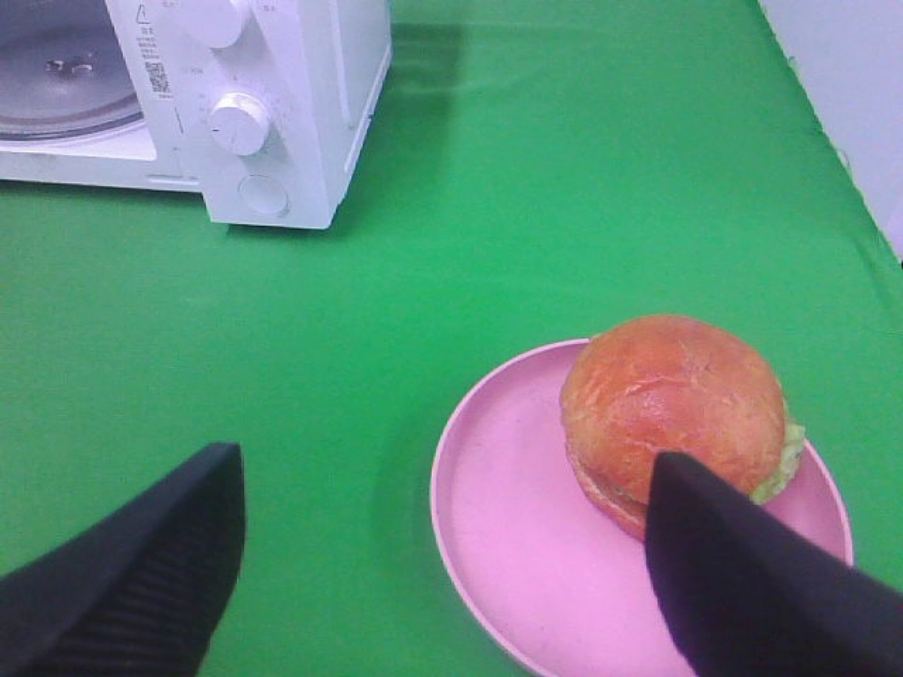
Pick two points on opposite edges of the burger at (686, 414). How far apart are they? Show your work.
True span ≈ 10.6 cm
Opposite edges: (568, 451), (781, 386)
Apparent span = √((781 - 568)² + (451 - 386)²) = 223 px
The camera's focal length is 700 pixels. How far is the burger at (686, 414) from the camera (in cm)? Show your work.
Distance from the camera = focal length × true span / apparent span = 700 × 10.6 / 223 = 33.3 cm
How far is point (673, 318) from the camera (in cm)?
35.9
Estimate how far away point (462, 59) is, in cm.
74.9
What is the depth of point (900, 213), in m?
0.535
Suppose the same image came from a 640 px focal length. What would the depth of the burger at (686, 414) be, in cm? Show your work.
Distance from the camera = focal length × true span / apparent span = 640 × 10.6 / 223 = 30.4 cm
